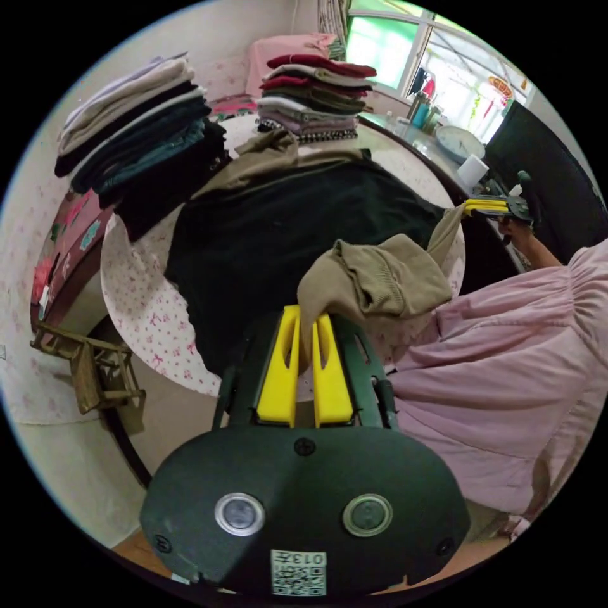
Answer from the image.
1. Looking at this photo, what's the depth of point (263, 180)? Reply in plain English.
Approximately 41.3 cm.
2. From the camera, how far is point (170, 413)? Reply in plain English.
Point (170, 413) sits about 95.1 cm away.
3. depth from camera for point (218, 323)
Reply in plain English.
Point (218, 323) sits about 31.1 cm away.
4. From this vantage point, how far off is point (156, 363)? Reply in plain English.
Somewhere near 28.7 cm.
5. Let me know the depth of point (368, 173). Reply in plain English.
46.4 cm from the camera.
